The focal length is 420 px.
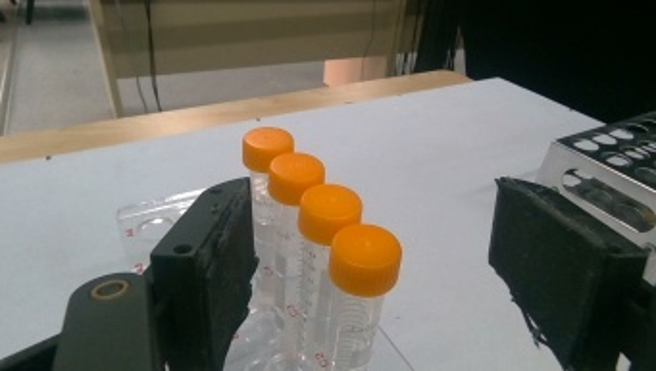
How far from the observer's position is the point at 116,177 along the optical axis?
0.350 m

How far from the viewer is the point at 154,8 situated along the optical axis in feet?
4.529

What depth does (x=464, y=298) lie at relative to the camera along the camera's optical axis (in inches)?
10.55

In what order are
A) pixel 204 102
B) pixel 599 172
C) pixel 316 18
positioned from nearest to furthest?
pixel 599 172, pixel 316 18, pixel 204 102

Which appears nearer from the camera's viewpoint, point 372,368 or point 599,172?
point 372,368

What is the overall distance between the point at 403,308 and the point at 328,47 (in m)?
1.598

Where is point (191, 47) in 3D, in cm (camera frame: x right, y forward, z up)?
(-48.1, 149.0, 48.7)

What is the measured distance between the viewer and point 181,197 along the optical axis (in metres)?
0.215

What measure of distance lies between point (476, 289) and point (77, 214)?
0.291 m

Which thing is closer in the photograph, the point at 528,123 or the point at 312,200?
the point at 312,200

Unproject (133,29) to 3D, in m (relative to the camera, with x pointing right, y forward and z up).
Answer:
(-0.636, 1.383, 0.509)

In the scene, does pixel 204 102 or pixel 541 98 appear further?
pixel 204 102

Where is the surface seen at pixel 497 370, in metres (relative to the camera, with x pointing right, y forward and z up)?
(0.094, 0.226, -0.103)

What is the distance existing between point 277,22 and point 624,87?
113.3 centimetres

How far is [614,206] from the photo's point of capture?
0.280m

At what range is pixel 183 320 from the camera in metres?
0.073

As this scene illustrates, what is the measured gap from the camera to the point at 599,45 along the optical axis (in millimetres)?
1056

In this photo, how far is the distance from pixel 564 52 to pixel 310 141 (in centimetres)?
103.1

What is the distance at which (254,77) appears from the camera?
2443mm

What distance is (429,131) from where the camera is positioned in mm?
472

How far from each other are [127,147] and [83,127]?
0.351 ft

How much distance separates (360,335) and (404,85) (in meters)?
0.562

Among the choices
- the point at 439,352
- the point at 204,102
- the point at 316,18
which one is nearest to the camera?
the point at 439,352
